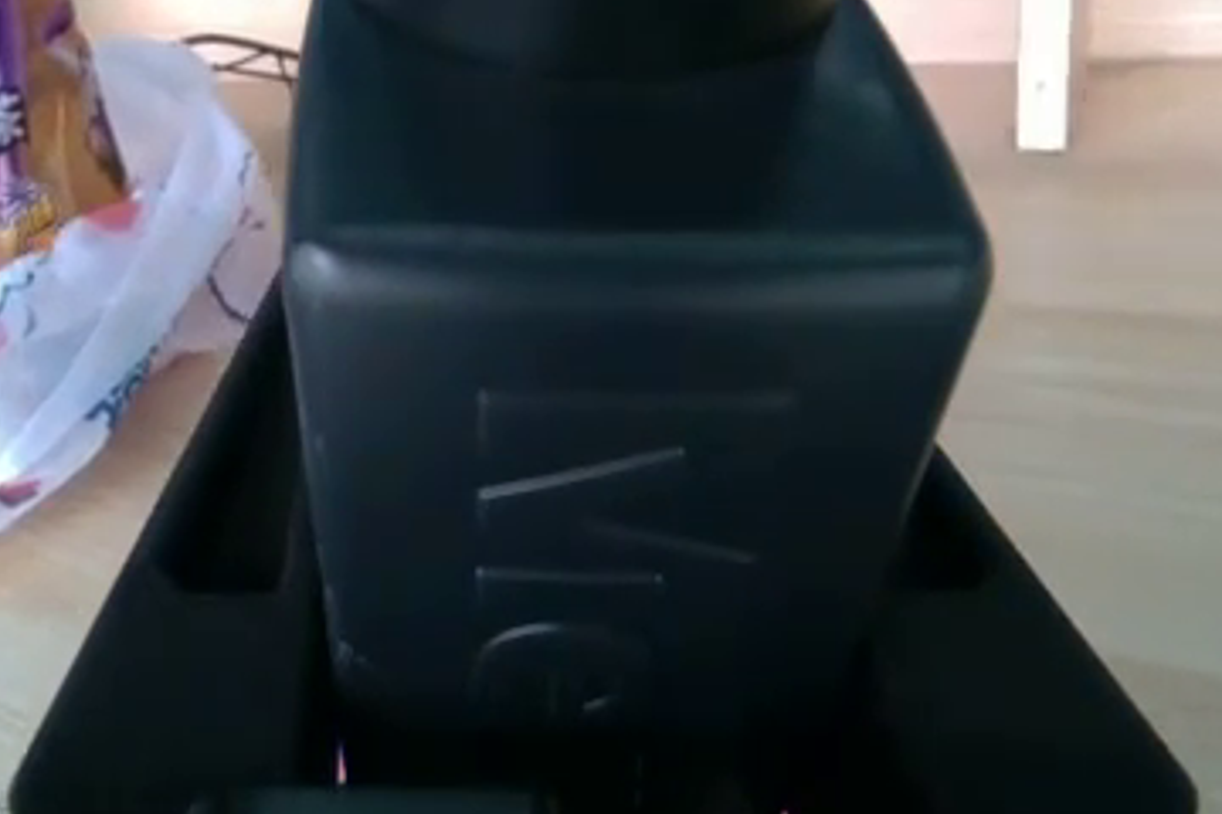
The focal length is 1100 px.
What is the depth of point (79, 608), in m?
0.338
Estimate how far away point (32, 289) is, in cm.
36.0
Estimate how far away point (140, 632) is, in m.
0.076
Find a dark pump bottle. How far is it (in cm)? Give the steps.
Position in the image: (639, 273)
Opposite edges: (290, 218), (975, 218)
Size in the image = 975 − 290 = 685 px
Real size ≈ 3.4 cm
Depth = focal length × real size ÷ size in the image = 1100 × 3.4 ÷ 685 = 5.5 cm
